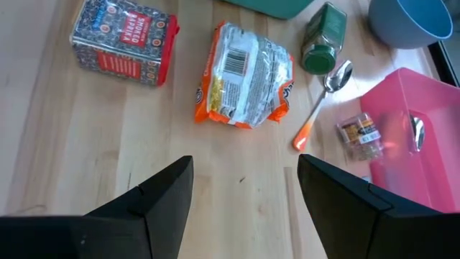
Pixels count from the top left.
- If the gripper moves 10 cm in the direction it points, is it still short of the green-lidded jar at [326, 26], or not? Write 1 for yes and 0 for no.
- 1
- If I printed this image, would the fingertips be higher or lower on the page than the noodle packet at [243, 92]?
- lower
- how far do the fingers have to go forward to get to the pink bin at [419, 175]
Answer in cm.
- approx. 13.3 cm
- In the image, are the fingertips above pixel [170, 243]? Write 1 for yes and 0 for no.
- 1
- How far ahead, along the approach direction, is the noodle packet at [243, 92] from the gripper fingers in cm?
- approx. 14.9 cm
